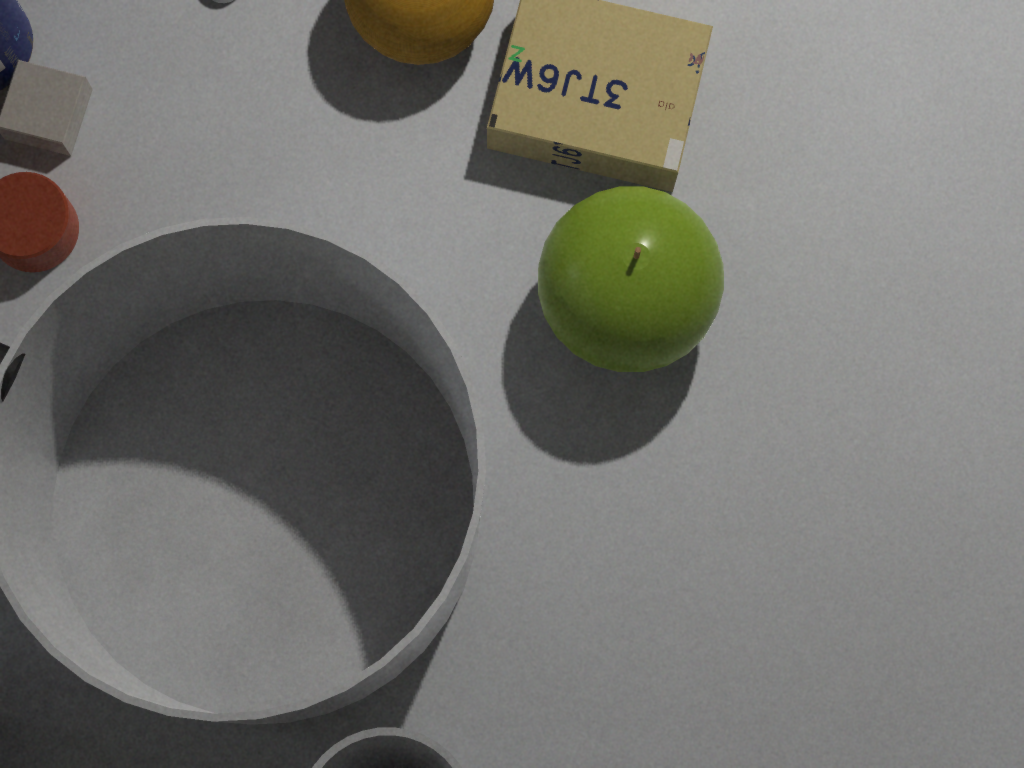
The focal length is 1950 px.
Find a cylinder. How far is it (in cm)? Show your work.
Position in the image: (35, 222)
Endpoints: (39, 174), (39, 271)
Span in pixels = 271 - 174 = 97 px
Actual span ≈ 4.4 cm
Distance = focal length × actual span / span in pixels = 1950 × 4.4 / 97 = 88.5 cm
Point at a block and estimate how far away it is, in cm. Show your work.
Position in the image: (44, 107)
Endpoints: (34, 146), (54, 69)
Span in pixels = √((54 - 34)² + (146 - 69)²) = 80 px
Actual span ≈ 3.7 cm
Distance = focal length × actual span / span in pixels = 1950 × 3.7 / 80 = 90.2 cm
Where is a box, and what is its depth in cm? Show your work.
Position in the image: (599, 89)
Endpoints: (503, 64), (692, 109)
Span in pixels = √((692 - 503)² + (109 - 64)²) = 194 px
Actual span ≈ 8.8 cm
Distance = focal length × actual span / span in pixels = 1950 × 8.8 / 194 = 88.5 cm
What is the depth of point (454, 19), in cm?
86.9
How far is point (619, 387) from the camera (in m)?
0.887
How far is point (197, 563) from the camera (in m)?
0.865
